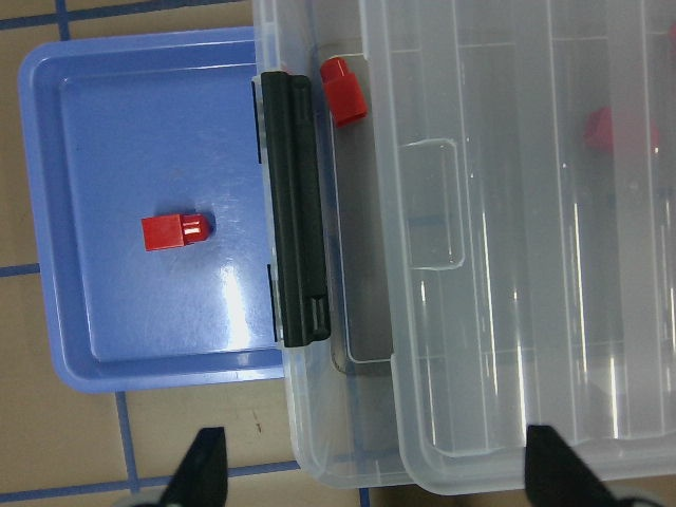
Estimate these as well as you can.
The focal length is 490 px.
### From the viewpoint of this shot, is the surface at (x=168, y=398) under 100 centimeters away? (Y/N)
Y

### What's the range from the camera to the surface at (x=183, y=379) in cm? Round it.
Looks like 48 centimeters.

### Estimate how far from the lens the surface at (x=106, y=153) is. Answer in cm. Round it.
Estimated at 48 centimeters.

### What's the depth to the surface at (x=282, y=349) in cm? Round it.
It's 33 centimeters away.

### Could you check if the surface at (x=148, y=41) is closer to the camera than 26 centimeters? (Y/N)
N

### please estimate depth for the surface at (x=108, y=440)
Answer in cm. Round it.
Estimated at 51 centimeters.

